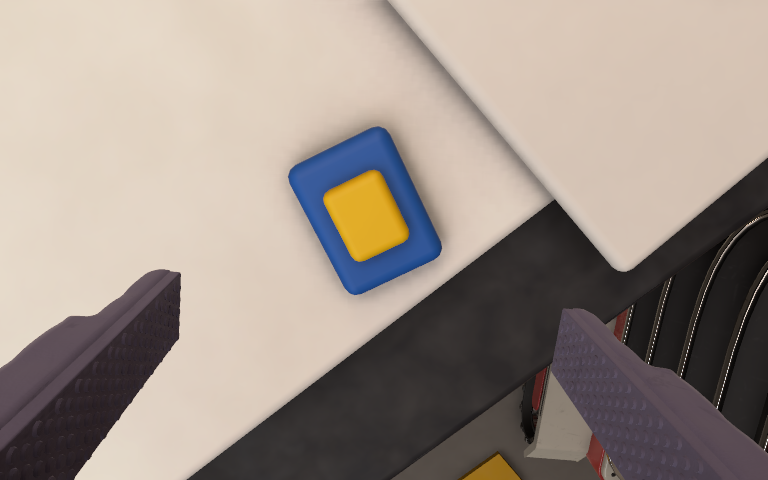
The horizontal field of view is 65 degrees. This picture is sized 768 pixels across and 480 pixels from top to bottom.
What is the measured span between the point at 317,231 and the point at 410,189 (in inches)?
2.52

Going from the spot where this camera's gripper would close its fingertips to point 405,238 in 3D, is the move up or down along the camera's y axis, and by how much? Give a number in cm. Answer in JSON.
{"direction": "up", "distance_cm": 2.9}

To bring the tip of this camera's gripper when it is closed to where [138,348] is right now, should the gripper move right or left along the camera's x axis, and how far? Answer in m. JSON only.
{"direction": "left", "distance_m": 0.063}

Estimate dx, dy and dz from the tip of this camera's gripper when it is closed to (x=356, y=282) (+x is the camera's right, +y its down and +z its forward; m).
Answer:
(-0.013, -0.001, 0.179)

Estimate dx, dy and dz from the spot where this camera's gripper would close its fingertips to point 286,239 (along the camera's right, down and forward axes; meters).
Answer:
(-0.060, -0.029, 0.189)

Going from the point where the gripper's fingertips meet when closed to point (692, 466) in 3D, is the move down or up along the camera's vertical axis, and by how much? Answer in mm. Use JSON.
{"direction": "down", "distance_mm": 18}

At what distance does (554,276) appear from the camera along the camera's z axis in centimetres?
45.0

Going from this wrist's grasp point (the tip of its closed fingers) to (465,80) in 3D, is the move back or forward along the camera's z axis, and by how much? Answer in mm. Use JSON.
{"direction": "forward", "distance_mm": 149}

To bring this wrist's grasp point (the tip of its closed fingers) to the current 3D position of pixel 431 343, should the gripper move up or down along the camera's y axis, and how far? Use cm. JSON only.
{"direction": "down", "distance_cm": 5.1}

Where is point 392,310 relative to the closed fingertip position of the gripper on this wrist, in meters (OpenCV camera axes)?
(0.010, 0.020, 0.203)

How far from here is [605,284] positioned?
45.3 cm

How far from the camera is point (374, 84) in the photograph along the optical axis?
374 mm

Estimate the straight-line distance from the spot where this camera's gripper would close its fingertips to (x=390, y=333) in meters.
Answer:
0.254

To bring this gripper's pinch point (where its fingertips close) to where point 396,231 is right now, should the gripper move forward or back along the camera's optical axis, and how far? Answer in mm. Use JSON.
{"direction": "forward", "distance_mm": 163}

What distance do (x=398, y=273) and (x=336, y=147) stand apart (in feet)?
0.291

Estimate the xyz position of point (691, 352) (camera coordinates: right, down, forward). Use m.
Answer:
(0.395, 0.145, 0.774)

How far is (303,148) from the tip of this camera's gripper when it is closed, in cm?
20.1

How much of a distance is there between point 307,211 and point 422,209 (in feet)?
0.236

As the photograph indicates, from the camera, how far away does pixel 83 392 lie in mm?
131

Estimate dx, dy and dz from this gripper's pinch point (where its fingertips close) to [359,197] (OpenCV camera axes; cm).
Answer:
(-1.1, -5.4, 15.8)
